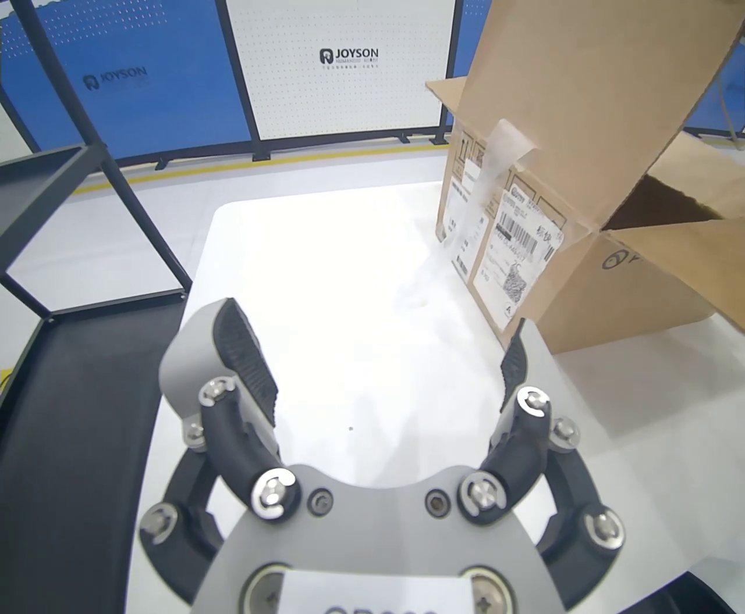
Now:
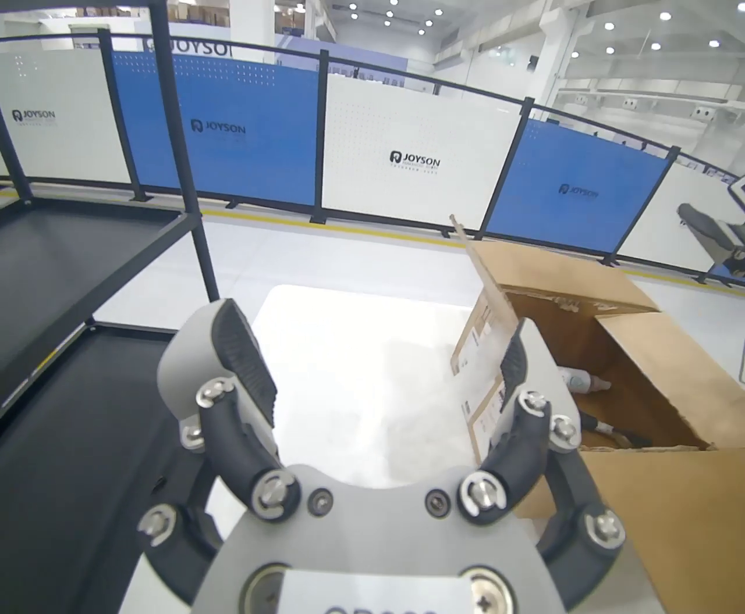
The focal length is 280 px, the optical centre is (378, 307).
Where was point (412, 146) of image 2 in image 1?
[342, 38]
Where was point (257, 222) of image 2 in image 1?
[196, 176]
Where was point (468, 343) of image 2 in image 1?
[450, 200]
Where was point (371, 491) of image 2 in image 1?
on the gripper
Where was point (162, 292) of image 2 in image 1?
[121, 276]
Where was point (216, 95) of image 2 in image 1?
[99, 37]
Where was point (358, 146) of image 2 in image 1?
[279, 53]
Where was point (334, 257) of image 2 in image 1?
[292, 192]
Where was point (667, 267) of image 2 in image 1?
hidden
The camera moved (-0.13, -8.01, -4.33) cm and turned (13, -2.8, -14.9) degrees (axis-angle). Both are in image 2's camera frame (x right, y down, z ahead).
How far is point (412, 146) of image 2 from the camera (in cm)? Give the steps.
Match in image 1: (342, 38)
Lens distortion: too large to triangulate
Depth ~ 218.8 cm
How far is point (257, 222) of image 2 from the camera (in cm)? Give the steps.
Match in image 1: (196, 176)
Lens distortion: too large to triangulate
Depth ~ 229.6 cm
